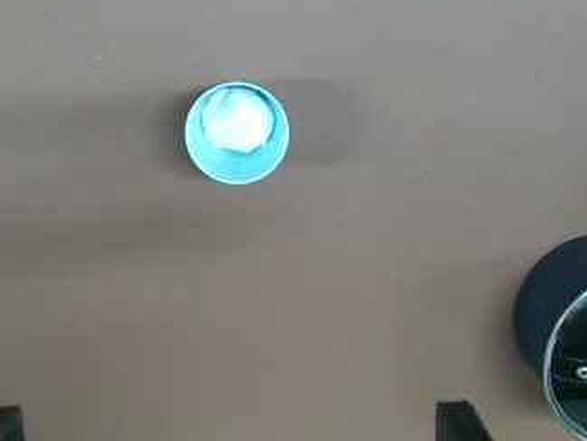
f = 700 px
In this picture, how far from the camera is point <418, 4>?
57.5 centimetres, roughly.
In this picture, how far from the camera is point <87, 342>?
66.2 centimetres, roughly.
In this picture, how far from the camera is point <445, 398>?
70.4 centimetres, roughly.
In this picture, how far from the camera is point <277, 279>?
65.2 centimetres, roughly.
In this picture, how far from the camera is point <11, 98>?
58.2 centimetres, roughly.
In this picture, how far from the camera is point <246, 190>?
62.2 centimetres, roughly.
